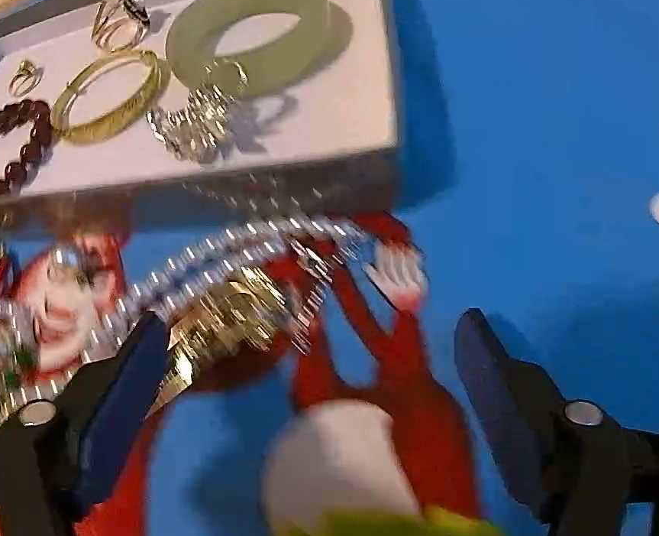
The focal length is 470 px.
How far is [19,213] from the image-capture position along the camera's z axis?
15.4cm

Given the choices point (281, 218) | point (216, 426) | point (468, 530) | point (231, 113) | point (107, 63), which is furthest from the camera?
point (107, 63)

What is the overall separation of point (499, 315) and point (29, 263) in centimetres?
17.8

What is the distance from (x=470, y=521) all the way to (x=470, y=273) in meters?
0.072

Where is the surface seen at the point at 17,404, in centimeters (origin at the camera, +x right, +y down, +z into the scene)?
(-10.4, 5.1, 13.0)

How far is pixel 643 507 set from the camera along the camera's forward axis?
96mm

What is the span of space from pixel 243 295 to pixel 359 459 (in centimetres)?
6.1

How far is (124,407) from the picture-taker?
0.286 feet

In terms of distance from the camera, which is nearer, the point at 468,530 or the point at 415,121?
the point at 468,530

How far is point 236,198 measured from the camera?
0.143m

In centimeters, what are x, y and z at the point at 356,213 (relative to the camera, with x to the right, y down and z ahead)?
(0.9, -1.8, 15.3)

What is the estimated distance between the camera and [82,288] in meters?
0.157

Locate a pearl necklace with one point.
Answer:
[234,240]

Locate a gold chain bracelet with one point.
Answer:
[227, 313]

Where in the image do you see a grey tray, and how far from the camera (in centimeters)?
(126,206), 14.9 centimeters

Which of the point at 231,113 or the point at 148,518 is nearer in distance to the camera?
the point at 148,518

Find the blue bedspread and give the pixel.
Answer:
(615, 154)

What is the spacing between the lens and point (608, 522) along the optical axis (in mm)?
52

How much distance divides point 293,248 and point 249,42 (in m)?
0.118

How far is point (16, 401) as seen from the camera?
0.132 m

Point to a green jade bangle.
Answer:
[258,33]

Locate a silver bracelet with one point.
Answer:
(196, 124)

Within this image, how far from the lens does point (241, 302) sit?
145 millimetres
